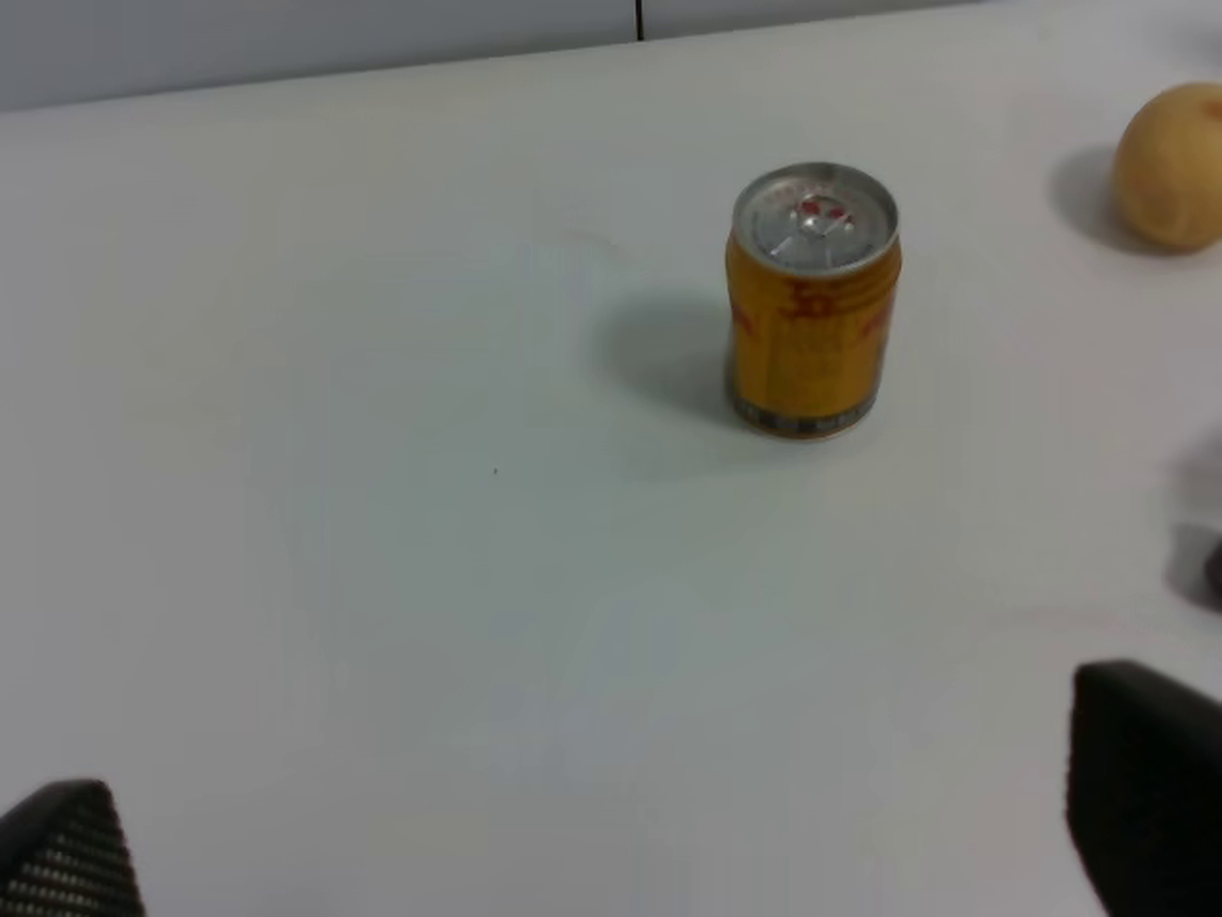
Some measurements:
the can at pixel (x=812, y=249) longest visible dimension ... 10.5 centimetres
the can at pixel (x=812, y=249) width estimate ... 5.8 centimetres
